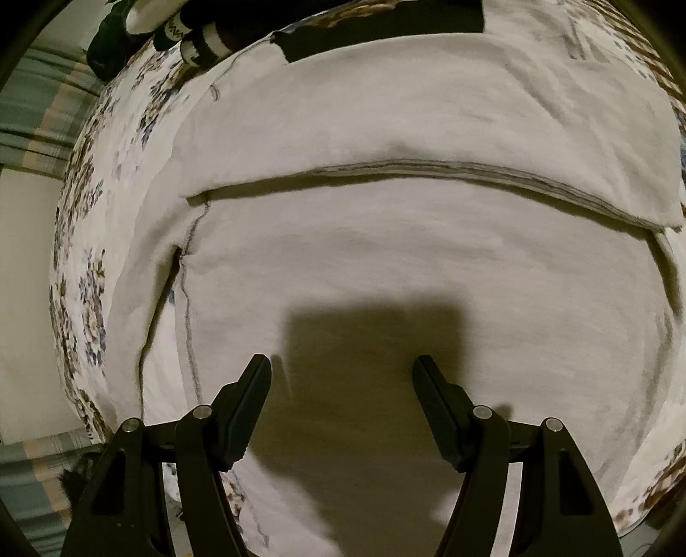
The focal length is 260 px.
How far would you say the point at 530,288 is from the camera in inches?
4.07

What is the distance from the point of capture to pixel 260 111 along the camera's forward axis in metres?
0.14

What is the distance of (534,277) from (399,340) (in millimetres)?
75

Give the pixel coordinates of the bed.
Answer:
[81,266]

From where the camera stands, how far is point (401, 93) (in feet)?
0.36

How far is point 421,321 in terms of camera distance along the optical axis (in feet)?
0.40

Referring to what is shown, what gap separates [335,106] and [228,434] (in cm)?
16.1

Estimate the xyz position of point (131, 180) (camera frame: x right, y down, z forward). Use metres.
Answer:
(-0.288, -0.150, 0.249)

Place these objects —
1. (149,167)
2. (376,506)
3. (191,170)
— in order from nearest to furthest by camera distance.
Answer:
(376,506)
(191,170)
(149,167)

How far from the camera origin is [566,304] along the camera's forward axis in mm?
95

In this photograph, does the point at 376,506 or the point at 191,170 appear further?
the point at 191,170

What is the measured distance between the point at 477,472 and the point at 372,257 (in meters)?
0.11

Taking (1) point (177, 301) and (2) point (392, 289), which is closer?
(2) point (392, 289)

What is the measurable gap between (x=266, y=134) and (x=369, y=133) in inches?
2.64

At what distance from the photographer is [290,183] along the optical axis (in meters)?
0.15

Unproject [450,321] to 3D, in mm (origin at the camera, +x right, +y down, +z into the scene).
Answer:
(51, 15, 118)

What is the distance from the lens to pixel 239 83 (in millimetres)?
173

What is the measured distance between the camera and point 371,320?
0.431 feet
